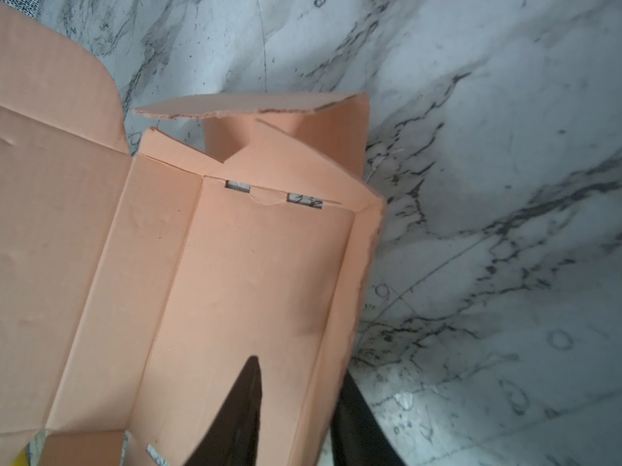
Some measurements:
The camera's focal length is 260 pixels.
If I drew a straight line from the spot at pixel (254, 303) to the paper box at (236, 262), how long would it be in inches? approx. 0.9 inches
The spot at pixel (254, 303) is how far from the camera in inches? approx. 4.9 inches
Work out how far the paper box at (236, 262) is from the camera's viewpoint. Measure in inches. approx. 5.2 inches
